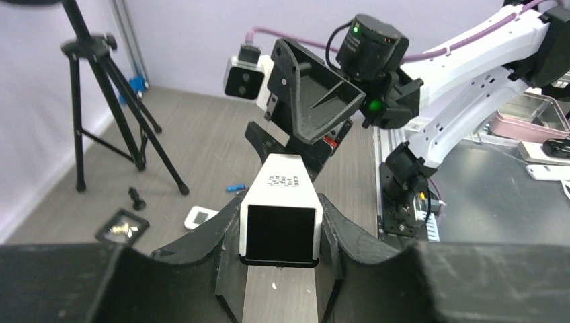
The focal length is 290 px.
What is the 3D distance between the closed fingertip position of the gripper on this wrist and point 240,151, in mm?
603

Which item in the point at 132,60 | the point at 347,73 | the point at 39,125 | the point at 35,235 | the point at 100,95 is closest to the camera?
the point at 347,73

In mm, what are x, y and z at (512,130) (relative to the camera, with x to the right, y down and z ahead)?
(651, -92, 822)

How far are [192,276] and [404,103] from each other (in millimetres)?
383

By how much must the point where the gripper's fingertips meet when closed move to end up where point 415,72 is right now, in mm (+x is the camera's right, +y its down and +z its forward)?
(178, -139, 237)

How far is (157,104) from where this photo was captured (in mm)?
842

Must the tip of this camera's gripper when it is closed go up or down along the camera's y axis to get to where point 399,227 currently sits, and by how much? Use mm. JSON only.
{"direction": "down", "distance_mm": 118}

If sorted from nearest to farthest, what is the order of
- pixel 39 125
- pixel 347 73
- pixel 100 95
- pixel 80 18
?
pixel 347 73, pixel 80 18, pixel 39 125, pixel 100 95

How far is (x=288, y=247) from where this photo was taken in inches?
4.12

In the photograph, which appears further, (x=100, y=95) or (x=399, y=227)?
(x=100, y=95)

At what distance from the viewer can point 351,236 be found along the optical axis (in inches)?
3.44

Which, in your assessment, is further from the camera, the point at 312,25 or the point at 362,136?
the point at 362,136

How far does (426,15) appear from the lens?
657 mm

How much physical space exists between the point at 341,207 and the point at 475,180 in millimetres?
368

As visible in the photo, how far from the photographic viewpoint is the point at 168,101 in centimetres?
85.2

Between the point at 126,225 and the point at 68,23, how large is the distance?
465 mm

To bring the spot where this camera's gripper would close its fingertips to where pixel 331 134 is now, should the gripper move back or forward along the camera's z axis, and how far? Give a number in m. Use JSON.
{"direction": "forward", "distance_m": 0.150}

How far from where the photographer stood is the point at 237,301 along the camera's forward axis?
10.0 cm

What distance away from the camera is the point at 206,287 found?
0.06m

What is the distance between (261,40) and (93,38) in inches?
16.32

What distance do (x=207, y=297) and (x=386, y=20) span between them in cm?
76.0

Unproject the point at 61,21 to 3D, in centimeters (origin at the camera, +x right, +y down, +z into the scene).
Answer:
(-48.1, -30.2, 61.8)

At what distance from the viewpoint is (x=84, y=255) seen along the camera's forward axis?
34mm

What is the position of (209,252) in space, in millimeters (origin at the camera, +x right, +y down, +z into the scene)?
(-19, 23, 73)

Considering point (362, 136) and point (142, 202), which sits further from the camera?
point (362, 136)

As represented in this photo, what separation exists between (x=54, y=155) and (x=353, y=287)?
79.7 centimetres

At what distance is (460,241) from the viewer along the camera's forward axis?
607 millimetres
